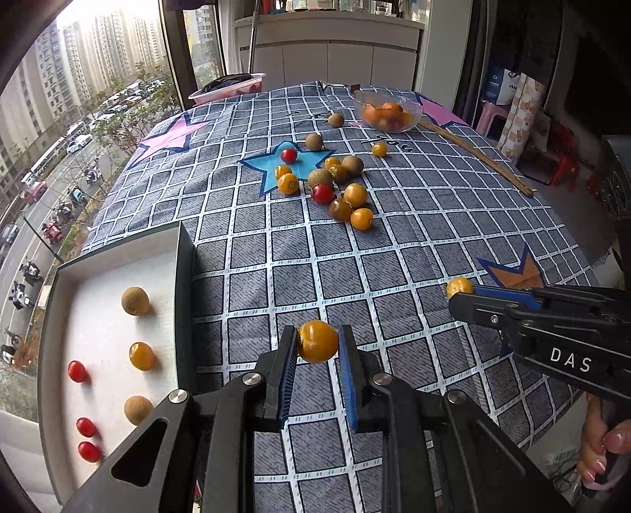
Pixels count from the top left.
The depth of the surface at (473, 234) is 23.1 centimetres.
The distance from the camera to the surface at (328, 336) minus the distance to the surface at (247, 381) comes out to 3.7 centimetres.
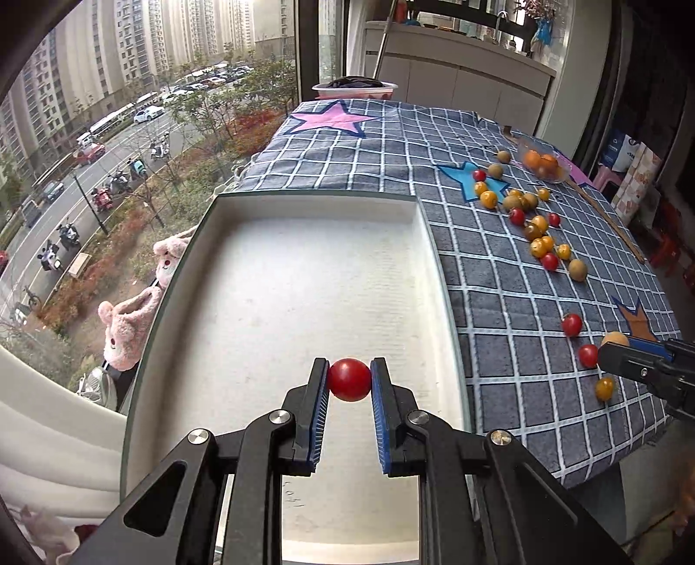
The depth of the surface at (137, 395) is 12.5 centimetres.
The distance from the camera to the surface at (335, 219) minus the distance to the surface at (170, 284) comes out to 9.1 centimetres.
